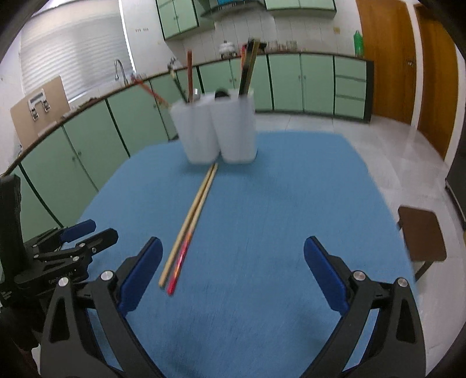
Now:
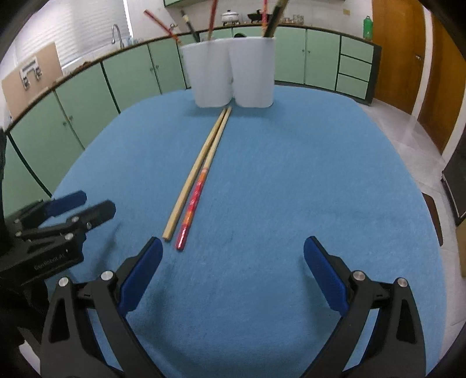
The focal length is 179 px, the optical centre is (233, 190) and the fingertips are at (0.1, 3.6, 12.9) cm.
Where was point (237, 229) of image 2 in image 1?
[217, 281]
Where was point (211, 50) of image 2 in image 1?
[195, 114]
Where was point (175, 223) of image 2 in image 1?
[167, 273]
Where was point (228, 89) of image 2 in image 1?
[214, 146]
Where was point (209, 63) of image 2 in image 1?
[195, 126]
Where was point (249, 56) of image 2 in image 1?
[228, 118]
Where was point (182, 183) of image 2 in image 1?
[173, 241]
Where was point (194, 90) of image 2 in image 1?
[185, 148]
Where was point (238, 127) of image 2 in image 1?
[222, 186]
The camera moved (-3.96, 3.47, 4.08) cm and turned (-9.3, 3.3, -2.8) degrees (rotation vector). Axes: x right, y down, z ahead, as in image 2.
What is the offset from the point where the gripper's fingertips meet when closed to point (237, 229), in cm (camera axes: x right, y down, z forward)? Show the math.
In image 1: (217, 281)
Lens distortion: too large to triangulate
Depth ≈ 14.0 cm
Right of the camera = (x - centre x) × depth / focal length = (237 - 233) × 14.0 / 179 = 0.3 cm
Down from the camera = (y - centre y) × depth / focal length = (229 - 190) × 14.0 / 179 = 3.1 cm
From the fingertips = (right, down, depth) - fingertips = (0.3, 3.1, 14.0) - (0.1, 3.6, 12.9) = (0.2, -0.5, 1.1) cm
Between the fingers? maybe
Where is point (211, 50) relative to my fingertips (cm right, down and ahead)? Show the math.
In image 1: (195, 114)
Lens distortion: large, but it has little effect on this depth
Without the rotation = (195, 114) rotated by (9.3, -3.3, 2.8) degrees = (185, 73)
Parallax in x = 185 - 211 = -26 px
Pixels from centre = 185 - 233 = -48 px
Depth = (focal length × move right - pixels from centre × move ahead) / parallax = (179 × (-3.96) - (-48) × 4.08) / (-26) = (-708.84 - (-195.84)) / (-26) = -513 / (-26) = 19.7 cm
Right of the camera ≈ -3.2 cm
Down from the camera ≈ -20.1 cm
From the fingertips = (right, down, depth) - fingertips = (-3.2, -20.1, 19.7) - (0.1, 3.6, 12.9) = (-3.3, -23.7, 6.8) cm
Between the fingers? no
